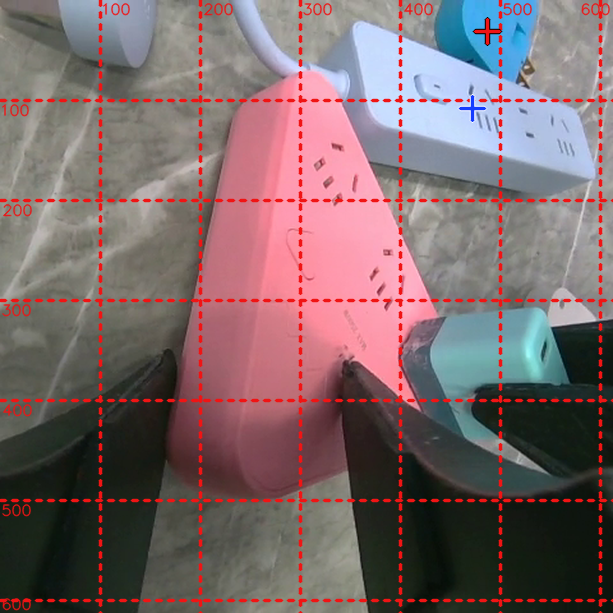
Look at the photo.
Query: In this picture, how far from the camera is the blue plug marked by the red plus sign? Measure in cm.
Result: 24.4cm
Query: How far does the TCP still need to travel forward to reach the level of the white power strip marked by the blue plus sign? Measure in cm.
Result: 11.9cm
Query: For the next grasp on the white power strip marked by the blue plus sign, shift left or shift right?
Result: right
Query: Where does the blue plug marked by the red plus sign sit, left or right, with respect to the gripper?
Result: right
